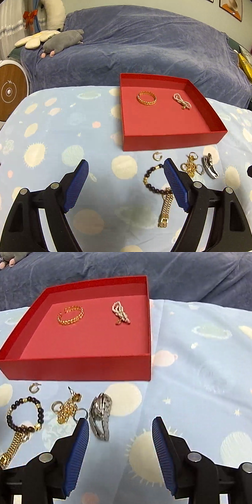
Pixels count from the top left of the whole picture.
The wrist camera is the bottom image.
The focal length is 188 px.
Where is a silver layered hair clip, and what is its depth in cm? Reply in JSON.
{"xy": [100, 416], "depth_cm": 21.5}
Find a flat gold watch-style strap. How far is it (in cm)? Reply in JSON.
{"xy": [12, 449], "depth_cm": 20.4}
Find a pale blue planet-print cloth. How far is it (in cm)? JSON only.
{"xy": [241, 388], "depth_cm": 21.4}
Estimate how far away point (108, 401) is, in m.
0.227
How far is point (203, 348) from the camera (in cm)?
26.4
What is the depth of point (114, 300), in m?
0.393
